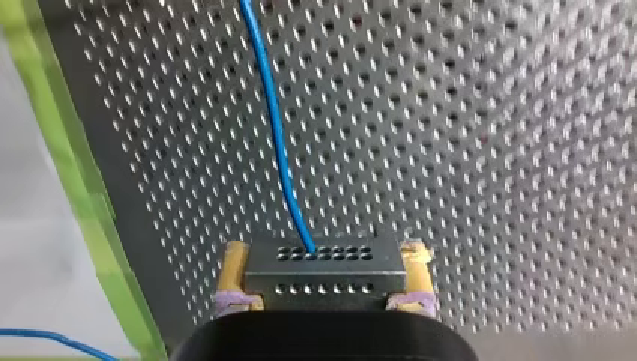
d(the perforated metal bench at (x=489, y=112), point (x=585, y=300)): 0.197 metres.
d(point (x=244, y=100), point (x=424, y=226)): 0.179 metres.
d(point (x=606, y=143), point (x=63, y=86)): 0.417 metres.
